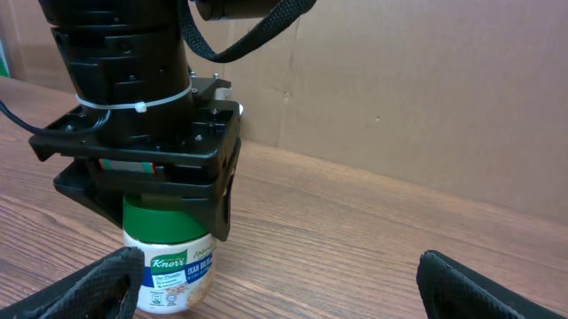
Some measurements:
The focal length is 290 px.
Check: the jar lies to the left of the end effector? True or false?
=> True
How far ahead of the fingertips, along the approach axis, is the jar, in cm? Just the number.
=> 7.5
